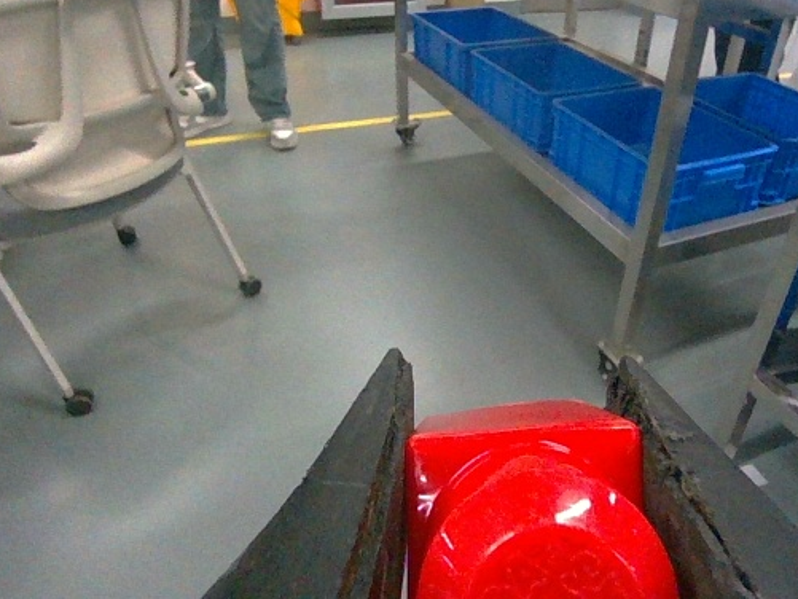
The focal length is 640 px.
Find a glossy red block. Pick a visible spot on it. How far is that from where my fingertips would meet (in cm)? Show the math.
Where the fingertips would meet: at (503, 378), depth ≈ 10.1 cm
Glossy red block: at (528, 494), depth ≈ 7.1 cm
Ahead = object depth − fingertip depth = 7.1 − 10.1 = -3.0 cm
Right of the fingertips ≈ 0.0 cm
Down from the fingertips ≈ 0.6 cm
Straight-line distance = √(ahead² + right² + down²) = √((-3.0)² + 0.0² + 0.6²) = 3.1 cm
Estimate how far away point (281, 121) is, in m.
2.577
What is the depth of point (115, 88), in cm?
122.2
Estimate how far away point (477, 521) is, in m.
0.066
